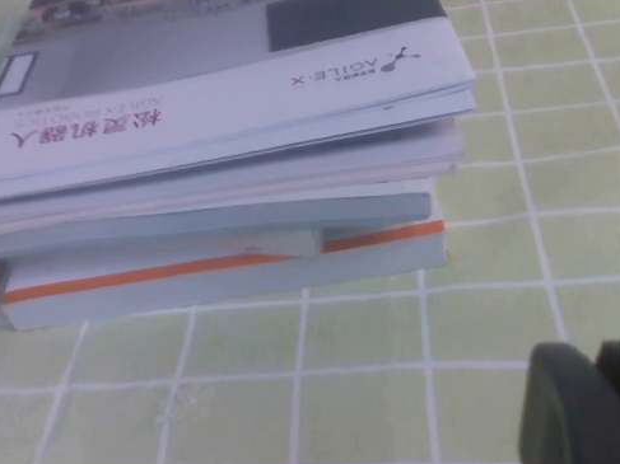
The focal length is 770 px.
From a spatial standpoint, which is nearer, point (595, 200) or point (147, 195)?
point (147, 195)

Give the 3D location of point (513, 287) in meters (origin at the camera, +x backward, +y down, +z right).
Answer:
(-0.301, 0.022, 0.079)

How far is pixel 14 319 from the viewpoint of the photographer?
1.059ft

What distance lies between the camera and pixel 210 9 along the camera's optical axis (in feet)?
1.266

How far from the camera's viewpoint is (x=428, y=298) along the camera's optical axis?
0.304m

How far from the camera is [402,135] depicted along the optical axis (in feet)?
0.979

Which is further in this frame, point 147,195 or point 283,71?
point 283,71

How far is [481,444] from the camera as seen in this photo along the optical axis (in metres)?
0.251

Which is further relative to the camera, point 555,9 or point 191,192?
point 555,9

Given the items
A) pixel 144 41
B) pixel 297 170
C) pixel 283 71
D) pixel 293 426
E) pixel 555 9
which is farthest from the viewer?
pixel 555 9

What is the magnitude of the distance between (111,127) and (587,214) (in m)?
0.201

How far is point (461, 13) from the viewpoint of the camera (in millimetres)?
480

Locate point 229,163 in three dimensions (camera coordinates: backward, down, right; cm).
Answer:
(-29.9, -2.7, -3.1)

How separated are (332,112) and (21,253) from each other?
0.454 feet

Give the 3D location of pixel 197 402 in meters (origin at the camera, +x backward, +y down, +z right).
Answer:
(-0.283, 0.064, -0.042)

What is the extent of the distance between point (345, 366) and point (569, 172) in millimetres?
143

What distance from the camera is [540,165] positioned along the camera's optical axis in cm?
35.6

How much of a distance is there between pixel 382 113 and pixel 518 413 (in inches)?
4.70

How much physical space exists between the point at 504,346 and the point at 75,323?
0.579 ft

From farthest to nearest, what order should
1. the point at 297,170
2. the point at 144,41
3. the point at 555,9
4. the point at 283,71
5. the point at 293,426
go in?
the point at 555,9, the point at 144,41, the point at 283,71, the point at 297,170, the point at 293,426

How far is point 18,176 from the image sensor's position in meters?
0.304

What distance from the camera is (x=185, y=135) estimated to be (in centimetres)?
30.4
